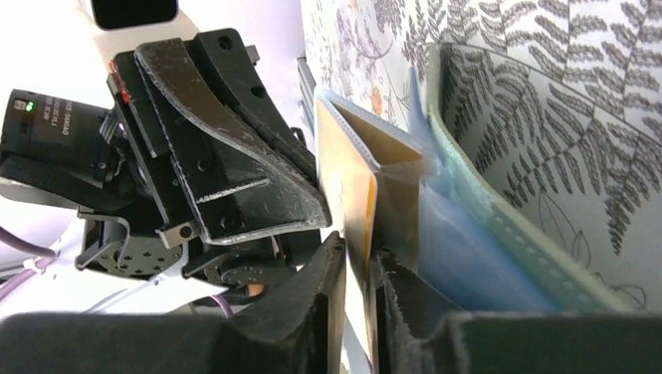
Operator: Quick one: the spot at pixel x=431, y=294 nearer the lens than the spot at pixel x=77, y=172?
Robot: Yes
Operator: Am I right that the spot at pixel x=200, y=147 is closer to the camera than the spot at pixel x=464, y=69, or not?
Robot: No
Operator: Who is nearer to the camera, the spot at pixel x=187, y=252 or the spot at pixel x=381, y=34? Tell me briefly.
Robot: the spot at pixel x=381, y=34
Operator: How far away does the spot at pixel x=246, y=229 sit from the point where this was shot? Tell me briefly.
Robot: 21.1 cm from the camera.
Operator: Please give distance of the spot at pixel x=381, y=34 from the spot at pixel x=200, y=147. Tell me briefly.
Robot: The distance is about 11.2 cm.
